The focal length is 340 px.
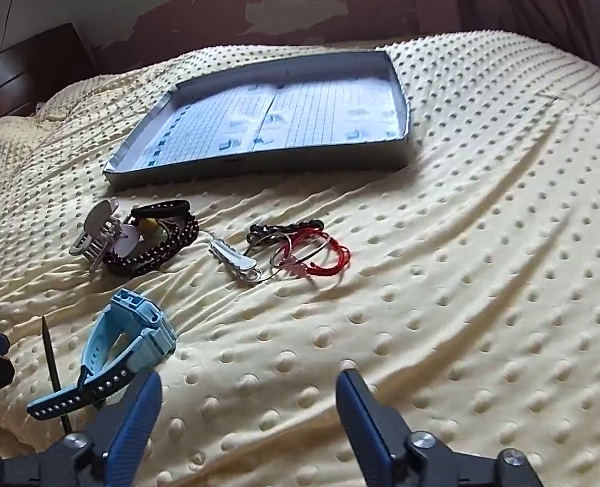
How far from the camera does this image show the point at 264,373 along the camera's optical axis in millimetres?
159

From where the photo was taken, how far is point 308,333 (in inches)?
6.75

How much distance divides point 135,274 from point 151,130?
0.294 meters

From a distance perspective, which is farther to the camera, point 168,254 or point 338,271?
point 168,254

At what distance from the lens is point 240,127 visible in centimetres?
39.8

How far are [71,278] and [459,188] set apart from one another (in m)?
0.339

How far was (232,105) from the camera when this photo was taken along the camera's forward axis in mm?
441

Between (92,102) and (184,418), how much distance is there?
789 millimetres

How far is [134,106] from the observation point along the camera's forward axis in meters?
0.550

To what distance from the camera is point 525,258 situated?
17.5cm

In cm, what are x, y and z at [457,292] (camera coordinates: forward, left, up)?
(17.5, -9.0, -2.5)

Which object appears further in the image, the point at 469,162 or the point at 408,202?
the point at 469,162

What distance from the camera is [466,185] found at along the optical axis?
0.793 ft

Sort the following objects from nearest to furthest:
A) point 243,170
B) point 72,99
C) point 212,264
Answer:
1. point 212,264
2. point 243,170
3. point 72,99

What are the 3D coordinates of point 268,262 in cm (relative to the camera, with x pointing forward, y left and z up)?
(23.3, 2.2, -1.3)

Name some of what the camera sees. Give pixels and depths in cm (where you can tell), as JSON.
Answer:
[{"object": "shallow grey tray", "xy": [253, 166], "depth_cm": 31.2}, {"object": "light-blue watch", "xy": [129, 332]}, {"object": "thin black hair stick", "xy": [52, 361], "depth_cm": 16.0}, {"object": "cream dotted blanket", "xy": [499, 291], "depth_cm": 16.5}, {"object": "white clip", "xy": [232, 256], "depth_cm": 24.0}]

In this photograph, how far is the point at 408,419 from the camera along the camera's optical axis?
137 millimetres

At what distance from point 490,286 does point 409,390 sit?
0.256ft
